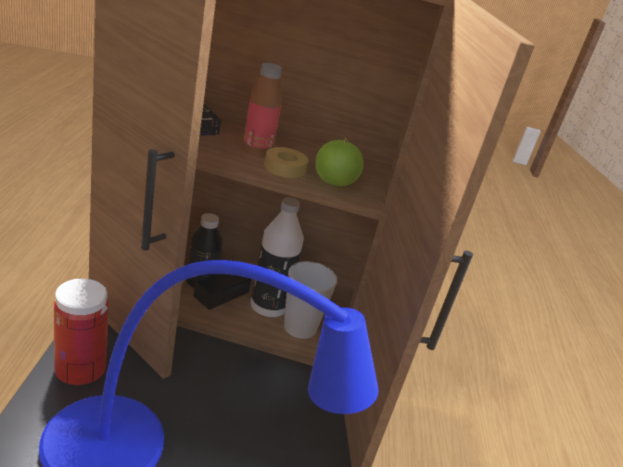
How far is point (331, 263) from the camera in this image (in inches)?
44.50

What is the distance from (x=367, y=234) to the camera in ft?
3.566

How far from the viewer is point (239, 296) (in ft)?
3.667

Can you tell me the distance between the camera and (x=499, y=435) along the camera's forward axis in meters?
1.968

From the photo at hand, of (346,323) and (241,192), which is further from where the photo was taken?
(241,192)

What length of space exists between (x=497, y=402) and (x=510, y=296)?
0.712 metres

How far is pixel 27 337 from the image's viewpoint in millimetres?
1914

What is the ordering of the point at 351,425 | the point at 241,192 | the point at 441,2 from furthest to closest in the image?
the point at 241,192 → the point at 351,425 → the point at 441,2

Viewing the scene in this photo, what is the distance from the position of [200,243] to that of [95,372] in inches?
11.16

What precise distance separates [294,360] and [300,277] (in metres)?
0.143

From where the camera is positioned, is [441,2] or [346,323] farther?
[441,2]

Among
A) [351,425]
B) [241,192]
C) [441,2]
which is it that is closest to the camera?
[441,2]

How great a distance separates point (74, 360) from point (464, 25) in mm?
673

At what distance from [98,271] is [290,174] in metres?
0.356

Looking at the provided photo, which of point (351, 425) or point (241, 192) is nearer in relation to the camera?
point (351, 425)

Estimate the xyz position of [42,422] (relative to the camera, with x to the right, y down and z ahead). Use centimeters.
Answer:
(-36.3, 25.5, 82.8)

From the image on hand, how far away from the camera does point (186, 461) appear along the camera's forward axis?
820 mm

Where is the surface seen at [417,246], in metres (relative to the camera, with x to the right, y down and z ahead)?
(0.125, 0.015, 0.721)

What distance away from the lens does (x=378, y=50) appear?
932 mm

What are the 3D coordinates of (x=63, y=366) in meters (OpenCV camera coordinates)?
(-0.352, 0.189, 0.870)

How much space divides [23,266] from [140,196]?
158.8 cm

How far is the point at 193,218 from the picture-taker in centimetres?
114.2

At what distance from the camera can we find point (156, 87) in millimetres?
750
